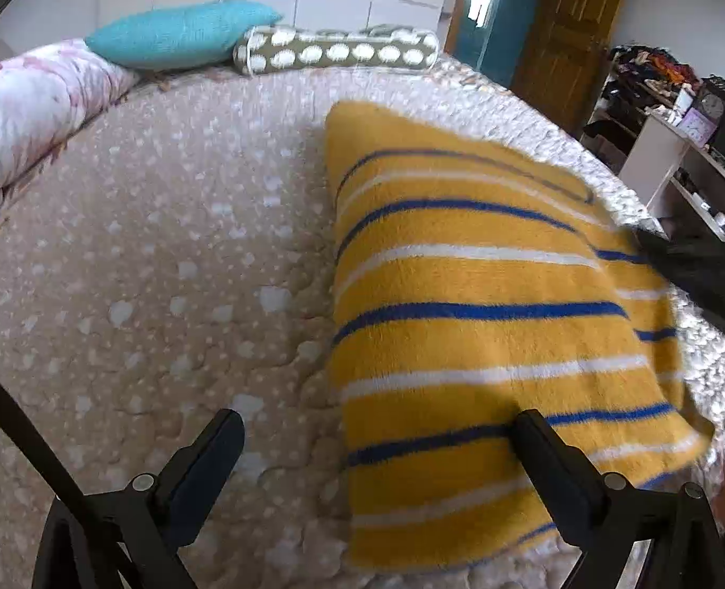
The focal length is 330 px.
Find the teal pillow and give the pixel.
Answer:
[181,34]

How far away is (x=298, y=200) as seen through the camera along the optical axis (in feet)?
0.735

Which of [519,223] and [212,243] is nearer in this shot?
[519,223]

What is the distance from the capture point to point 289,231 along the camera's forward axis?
201 millimetres

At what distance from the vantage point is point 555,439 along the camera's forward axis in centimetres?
7.4

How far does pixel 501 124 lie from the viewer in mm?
414

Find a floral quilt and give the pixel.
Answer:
(28, 107)

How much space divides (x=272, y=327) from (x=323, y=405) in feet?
0.155

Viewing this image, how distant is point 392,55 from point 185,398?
695 millimetres

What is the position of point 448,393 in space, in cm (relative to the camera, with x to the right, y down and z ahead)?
(2.5, 2.9, 9.1)

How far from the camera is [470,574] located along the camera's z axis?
0.086m

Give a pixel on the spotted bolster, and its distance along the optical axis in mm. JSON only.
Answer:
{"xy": [337, 49], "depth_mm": 505}

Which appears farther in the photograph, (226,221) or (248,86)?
(248,86)

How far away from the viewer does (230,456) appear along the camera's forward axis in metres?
0.092

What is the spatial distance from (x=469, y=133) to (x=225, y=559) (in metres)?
0.452

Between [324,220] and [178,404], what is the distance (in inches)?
5.60

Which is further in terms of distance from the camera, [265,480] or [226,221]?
[226,221]

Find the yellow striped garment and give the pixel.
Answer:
(476, 324)

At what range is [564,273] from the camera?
0.396 ft

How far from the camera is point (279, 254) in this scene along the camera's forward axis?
0.616 ft

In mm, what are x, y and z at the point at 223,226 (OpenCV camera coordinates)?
(-93, -47, 202)

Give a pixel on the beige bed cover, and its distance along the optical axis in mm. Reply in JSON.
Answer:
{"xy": [144, 282], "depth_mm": 167}
